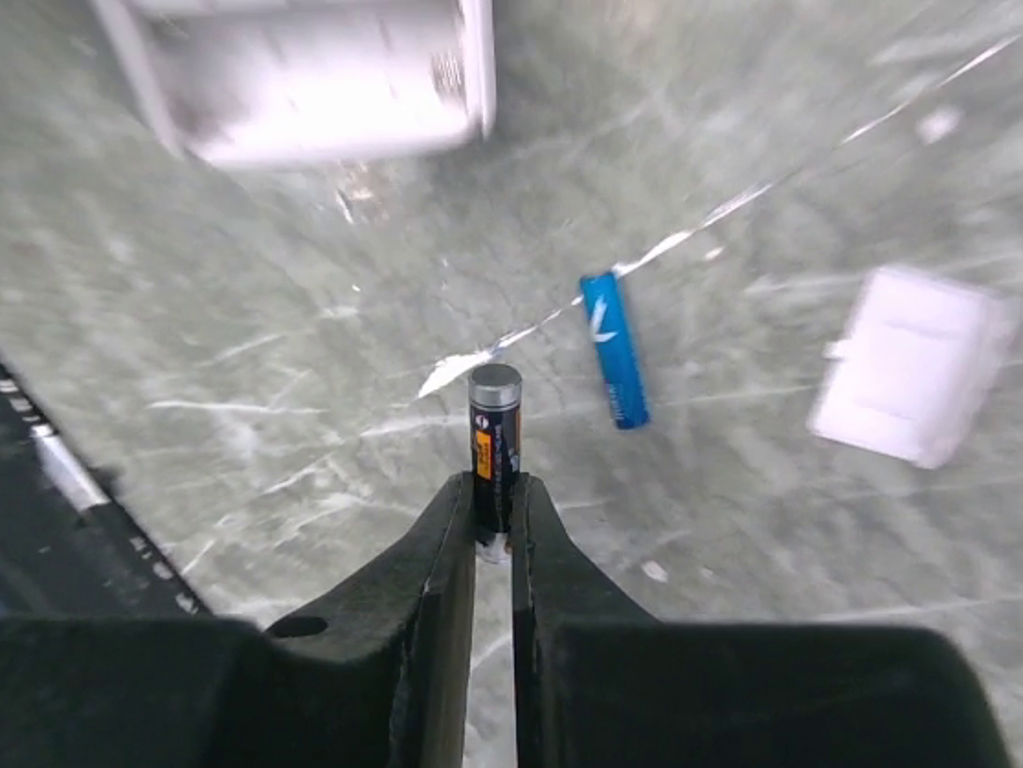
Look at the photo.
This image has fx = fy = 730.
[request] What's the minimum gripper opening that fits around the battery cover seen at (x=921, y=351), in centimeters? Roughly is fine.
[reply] ~4cm
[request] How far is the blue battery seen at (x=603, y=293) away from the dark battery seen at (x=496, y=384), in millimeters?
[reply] ~69mm
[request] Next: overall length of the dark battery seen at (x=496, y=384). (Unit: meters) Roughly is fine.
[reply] ~0.03m
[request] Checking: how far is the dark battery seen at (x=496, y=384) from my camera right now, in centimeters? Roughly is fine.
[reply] ~13cm
